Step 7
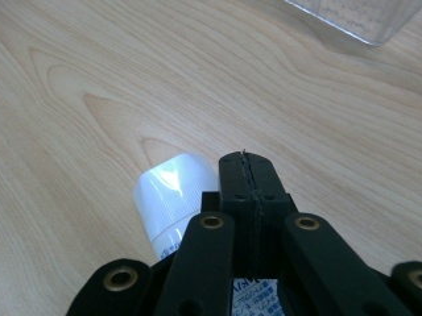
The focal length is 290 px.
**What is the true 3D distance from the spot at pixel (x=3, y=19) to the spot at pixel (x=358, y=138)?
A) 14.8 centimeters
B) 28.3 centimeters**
B)

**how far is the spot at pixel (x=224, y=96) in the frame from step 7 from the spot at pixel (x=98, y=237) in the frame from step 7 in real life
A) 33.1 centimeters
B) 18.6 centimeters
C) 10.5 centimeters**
C)

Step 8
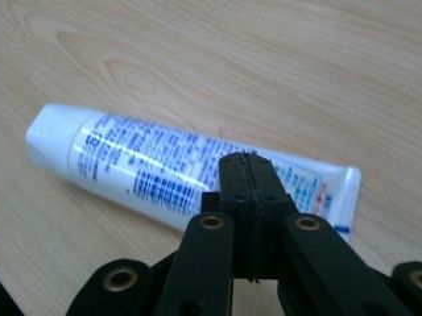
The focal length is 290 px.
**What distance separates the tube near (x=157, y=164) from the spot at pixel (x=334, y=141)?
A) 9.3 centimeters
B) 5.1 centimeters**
A)

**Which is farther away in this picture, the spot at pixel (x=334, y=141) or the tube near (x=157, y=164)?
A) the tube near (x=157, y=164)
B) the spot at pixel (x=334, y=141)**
B)

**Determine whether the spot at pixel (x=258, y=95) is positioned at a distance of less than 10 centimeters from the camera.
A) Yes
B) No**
B)

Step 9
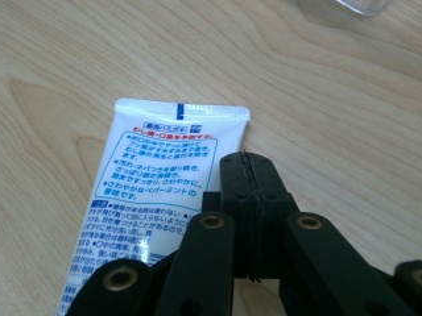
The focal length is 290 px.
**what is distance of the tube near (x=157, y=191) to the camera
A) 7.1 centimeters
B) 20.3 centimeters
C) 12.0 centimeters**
C)

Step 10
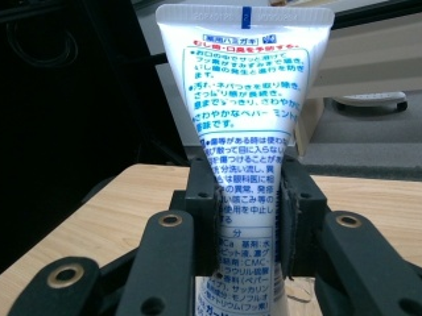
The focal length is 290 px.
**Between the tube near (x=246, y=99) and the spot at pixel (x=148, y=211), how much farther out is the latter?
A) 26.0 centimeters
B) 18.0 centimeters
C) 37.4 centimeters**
C)

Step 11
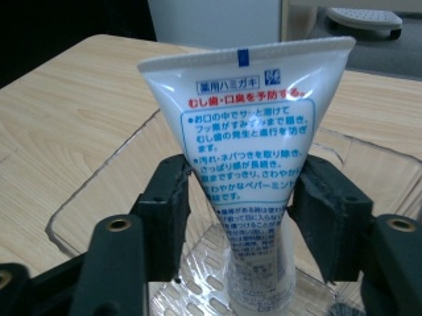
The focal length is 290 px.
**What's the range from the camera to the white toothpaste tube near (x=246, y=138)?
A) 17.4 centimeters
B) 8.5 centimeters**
B)

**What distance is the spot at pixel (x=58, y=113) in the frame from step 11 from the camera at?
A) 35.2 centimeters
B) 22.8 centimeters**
A)

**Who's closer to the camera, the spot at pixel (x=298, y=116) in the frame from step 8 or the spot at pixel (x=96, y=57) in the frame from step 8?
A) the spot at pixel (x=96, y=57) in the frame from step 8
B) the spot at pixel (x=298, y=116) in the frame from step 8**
B)

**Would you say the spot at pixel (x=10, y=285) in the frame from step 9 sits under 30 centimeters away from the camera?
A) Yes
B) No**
A)

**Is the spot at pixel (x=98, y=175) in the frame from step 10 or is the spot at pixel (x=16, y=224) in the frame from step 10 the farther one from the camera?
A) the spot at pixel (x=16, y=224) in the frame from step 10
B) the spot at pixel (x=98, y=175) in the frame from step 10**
B)

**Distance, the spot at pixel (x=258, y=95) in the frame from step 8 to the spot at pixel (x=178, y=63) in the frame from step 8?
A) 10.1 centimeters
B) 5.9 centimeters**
B)

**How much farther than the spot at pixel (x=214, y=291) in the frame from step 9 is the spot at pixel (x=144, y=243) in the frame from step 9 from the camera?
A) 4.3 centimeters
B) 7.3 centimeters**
A)

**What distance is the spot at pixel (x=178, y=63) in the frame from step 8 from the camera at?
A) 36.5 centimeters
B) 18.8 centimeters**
B)

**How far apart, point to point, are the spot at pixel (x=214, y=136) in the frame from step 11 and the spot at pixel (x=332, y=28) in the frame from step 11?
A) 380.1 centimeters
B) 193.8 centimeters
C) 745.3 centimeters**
B)

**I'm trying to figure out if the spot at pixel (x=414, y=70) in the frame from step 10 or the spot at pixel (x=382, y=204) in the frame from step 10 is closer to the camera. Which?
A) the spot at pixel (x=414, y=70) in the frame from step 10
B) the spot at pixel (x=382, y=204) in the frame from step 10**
B)

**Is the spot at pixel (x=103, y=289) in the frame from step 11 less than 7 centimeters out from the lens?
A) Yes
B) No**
A)

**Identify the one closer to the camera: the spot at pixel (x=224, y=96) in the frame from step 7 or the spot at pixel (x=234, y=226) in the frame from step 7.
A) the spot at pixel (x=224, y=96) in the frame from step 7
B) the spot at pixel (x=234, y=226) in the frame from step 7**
B)

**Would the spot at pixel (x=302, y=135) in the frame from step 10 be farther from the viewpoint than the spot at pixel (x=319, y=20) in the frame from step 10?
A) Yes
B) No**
A)

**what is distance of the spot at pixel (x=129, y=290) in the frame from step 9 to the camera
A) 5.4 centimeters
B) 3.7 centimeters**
A)

